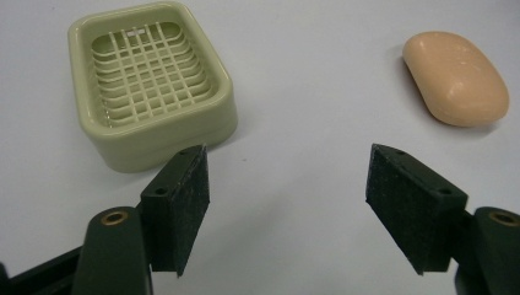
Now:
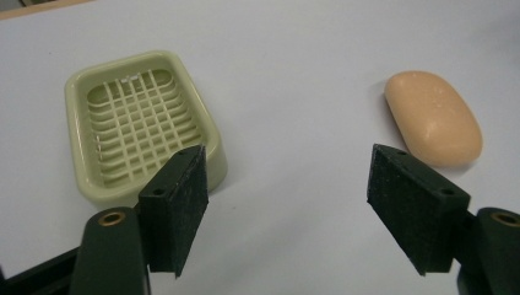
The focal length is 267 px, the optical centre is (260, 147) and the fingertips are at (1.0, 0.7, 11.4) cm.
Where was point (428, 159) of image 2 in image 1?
[450, 116]
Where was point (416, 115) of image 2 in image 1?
[438, 73]
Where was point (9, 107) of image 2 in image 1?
[10, 58]
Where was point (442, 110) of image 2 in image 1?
[465, 67]
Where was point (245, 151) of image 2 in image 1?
[257, 106]
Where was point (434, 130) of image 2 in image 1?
[458, 87]
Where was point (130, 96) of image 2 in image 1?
[137, 47]
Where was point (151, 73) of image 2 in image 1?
[159, 25]
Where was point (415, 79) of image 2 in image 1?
[436, 38]
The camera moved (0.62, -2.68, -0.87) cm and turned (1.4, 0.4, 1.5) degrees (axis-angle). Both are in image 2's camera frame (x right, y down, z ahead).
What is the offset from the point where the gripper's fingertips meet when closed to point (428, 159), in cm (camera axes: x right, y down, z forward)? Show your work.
Same point in image 1: (450, 116)
Lens distortion: small
Without the rotation = (450, 116) rotated by (-1.4, -0.4, -1.5) degrees = (446, 118)
Parallax in y = 118 - 159 = -41 px
Pixels from centre = 118 - 147 = -29 px
Depth = (focal length * move down - pixels from centre * move ahead) / parallax = (267 * (-2.68) - (-29) * (-0.87)) / (-41) = (-715.56 - 25.23) / (-41) = -740.79 / (-41) = 18.1 cm
Right of the camera = (x - centre x) * depth / focal length = (428 - 260) * 18.1 / 267 = 11.4 cm
Down from the camera = (y - centre y) * depth / focal length = (159 - 147) * 18.1 / 267 = 0.8 cm
From the fingertips = (right, down, depth) - fingertips = (11.4, 0.8, 18.1) - (1.0, 0.7, 11.4) = (10.4, 0.1, 6.7) cm
Between the fingers? no
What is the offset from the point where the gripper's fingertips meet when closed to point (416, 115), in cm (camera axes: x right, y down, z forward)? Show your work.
Same point in image 1: (438, 73)
Lens distortion: small
Without the rotation = (438, 73) rotated by (-1.4, -0.4, -1.5) degrees = (432, 76)
Parallax in y = 76 - 115 = -39 px
Pixels from centre = 76 - 147 = -71 px
Depth = (focal length * move down - pixels from centre * move ahead) / parallax = (267 * (-2.68) - (-71) * (-0.87)) / (-39) = (-715.56 - 61.77) / (-39) = -777.33 / (-39) = 19.9 cm
Right of the camera ≈ 11.8 cm
Down from the camera ≈ -2.4 cm
From the fingertips = (right, down, depth) - fingertips = (11.8, -2.4, 19.9) - (1.0, 0.7, 11.4) = (10.8, -3.1, 8.5) cm
Between the fingers? no
